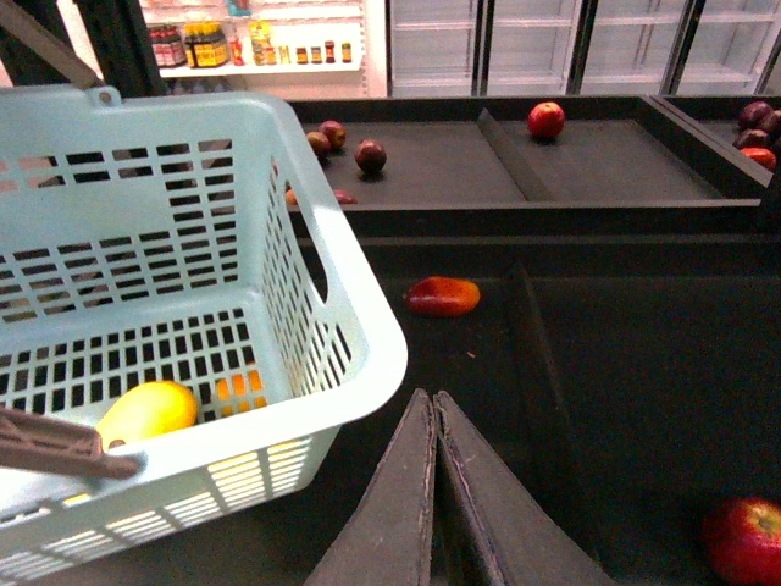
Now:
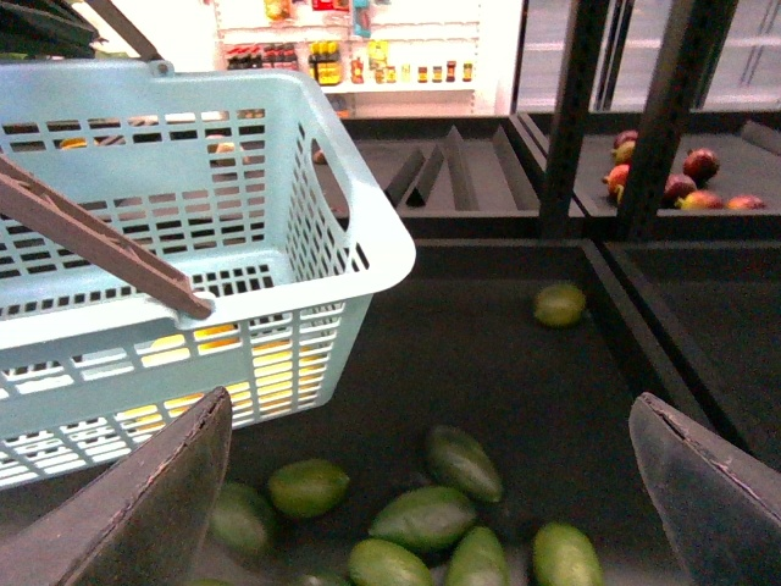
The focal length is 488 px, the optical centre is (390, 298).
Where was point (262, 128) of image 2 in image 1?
[230, 161]
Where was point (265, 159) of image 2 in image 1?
[234, 194]
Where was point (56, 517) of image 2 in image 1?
on the gripper
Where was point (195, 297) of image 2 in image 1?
[111, 459]
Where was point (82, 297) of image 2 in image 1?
[27, 354]
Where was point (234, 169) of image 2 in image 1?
[198, 206]
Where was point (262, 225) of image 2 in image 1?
[235, 264]
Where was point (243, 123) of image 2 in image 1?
[205, 156]
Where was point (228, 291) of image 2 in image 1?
[196, 344]
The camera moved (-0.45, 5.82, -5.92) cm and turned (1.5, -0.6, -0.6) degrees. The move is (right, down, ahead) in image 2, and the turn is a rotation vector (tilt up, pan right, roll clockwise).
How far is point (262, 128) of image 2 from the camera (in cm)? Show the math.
In image 1: (230, 161)
Lens distortion: small
With the camera's turn undone = (230, 161) rotated by (-1.5, 0.6, 0.6) degrees = (238, 173)
Parallax in y = 173 - 128 = 45 px
Pixels from centre = 173 - 298 = -125 px
Depth = (focal length * move down - pixels from centre * move ahead) / parallax = (488 * 5.82 - (-125) * (-5.92)) / 45 = (2840.16 - 740) / 45 = 2100.16 / 45 = 46.7 cm
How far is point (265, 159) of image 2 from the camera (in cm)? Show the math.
In image 1: (234, 194)
Lens distortion: small
With the camera's turn undone = (234, 194) rotated by (-1.5, 0.6, 0.6) degrees = (241, 206)
Parallax in y = 206 - 159 = 47 px
Pixels from centre = 206 - 298 = -92 px
Depth = (focal length * move down - pixels from centre * move ahead) / parallax = (488 * 5.82 - (-92) * (-5.92)) / 47 = (2840.16 - 544.64) / 47 = 2295.52 / 47 = 48.8 cm
